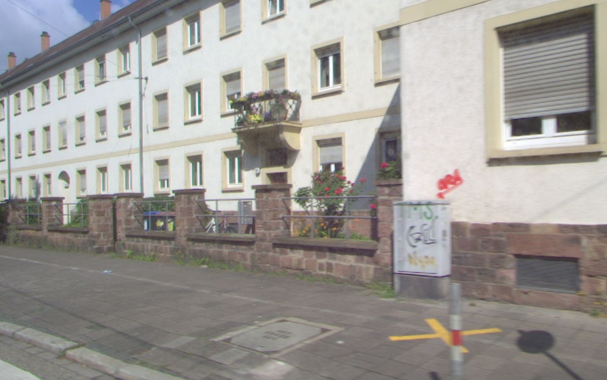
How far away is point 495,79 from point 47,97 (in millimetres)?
35146

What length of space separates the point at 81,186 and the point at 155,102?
9.70 metres

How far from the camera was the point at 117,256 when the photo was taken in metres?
13.5

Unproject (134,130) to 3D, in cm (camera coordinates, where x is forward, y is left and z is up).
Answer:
(2618, 849, 290)

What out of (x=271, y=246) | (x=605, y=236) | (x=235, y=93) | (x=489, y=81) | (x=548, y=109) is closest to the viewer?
(x=605, y=236)

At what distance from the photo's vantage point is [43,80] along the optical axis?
35301mm

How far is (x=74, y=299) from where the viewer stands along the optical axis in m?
8.01

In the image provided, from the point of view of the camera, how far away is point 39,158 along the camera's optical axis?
117ft

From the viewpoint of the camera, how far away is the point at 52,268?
11874mm

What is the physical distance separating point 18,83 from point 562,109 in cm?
4127

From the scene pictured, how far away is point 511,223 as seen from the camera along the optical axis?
5.94 meters

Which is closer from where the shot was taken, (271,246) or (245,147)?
(271,246)

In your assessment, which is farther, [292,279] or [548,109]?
[292,279]

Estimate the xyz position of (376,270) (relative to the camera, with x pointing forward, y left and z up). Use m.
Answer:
(7.38, -1.13, -1.19)

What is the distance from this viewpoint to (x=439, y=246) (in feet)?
20.6

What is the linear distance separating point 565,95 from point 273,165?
14048 millimetres

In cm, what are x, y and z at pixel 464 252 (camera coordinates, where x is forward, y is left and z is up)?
(631, -216, -81)

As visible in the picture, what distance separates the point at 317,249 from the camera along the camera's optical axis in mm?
8438

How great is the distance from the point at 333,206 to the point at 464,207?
17.4 ft

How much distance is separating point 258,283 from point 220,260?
202cm

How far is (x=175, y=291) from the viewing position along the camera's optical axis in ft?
26.7

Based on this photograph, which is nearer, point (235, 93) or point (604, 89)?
point (604, 89)

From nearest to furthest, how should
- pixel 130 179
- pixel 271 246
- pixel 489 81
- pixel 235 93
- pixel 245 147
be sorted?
1. pixel 489 81
2. pixel 271 246
3. pixel 245 147
4. pixel 235 93
5. pixel 130 179
